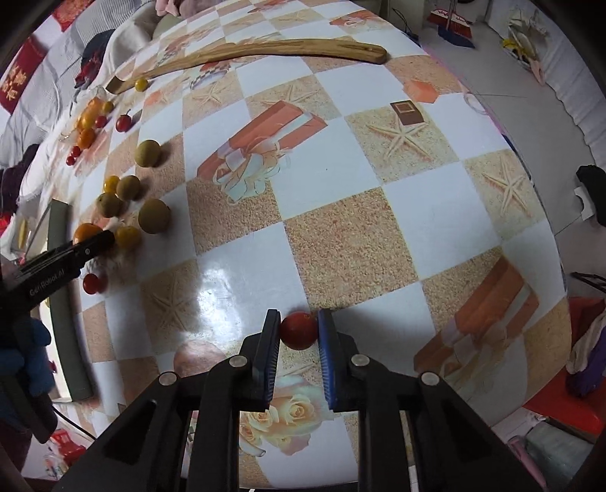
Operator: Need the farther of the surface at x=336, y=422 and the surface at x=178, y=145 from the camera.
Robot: The surface at x=178, y=145.
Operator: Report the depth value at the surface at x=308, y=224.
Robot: 14.1 cm.
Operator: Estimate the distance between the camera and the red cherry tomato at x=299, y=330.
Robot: 11.3 cm.
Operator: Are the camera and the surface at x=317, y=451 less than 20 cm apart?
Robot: Yep.
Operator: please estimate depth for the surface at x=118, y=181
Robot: 18.0 cm.
